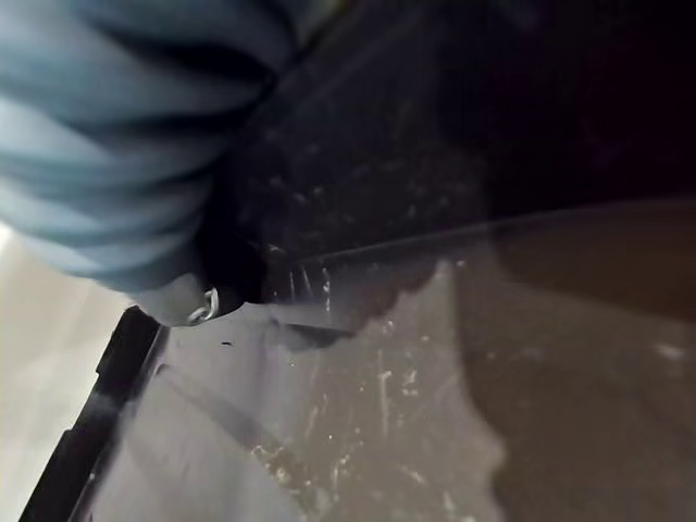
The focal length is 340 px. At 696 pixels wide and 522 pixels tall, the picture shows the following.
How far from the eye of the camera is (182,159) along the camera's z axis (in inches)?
3.01

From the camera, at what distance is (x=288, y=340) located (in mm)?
117

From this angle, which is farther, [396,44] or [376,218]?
[376,218]

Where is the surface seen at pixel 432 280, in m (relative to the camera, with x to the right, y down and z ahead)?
(0.026, 0.001, 0.090)

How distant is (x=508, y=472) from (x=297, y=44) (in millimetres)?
90

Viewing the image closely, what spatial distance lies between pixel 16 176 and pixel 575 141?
112 mm

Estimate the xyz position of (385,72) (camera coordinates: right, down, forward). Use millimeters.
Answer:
(11, -41, 68)

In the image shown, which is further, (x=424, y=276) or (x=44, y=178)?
(x=424, y=276)

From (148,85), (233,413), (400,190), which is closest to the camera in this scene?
(148,85)

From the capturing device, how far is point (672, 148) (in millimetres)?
60

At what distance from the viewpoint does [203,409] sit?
0.151 m

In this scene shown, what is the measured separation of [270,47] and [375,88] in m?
0.022

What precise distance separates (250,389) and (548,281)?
0.335 ft

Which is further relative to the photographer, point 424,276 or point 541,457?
point 424,276

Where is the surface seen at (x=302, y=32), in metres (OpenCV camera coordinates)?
(-0.005, -0.046, 0.065)

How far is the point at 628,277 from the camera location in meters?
0.061

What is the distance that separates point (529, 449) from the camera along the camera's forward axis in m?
0.062

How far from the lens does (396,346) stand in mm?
91

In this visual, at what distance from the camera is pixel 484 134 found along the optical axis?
74 mm

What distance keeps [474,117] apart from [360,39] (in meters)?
0.028

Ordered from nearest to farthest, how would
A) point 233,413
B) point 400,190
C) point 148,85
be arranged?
point 148,85 → point 400,190 → point 233,413

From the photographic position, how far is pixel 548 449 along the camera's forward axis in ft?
0.198

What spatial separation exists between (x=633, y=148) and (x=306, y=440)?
0.340ft
